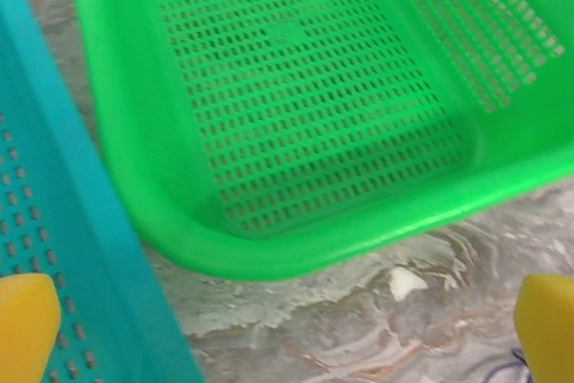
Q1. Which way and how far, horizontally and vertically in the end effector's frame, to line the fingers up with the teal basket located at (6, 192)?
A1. Shift 167mm left and 81mm down.

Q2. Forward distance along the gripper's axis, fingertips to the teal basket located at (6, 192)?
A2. The teal basket located at (6, 192) is 160mm ahead.

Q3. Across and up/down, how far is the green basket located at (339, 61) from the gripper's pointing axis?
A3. Go 40mm right and 32mm down.

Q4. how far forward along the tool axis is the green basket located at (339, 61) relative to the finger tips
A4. Roughly 261mm.

